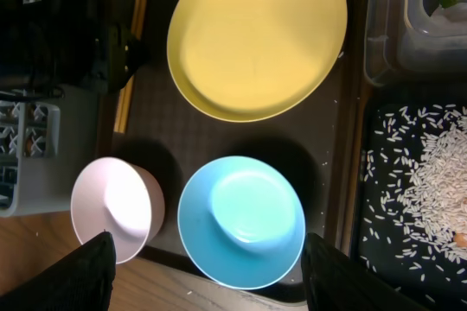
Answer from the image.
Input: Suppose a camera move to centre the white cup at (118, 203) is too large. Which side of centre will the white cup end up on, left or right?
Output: Right
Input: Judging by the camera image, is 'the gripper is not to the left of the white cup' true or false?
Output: True
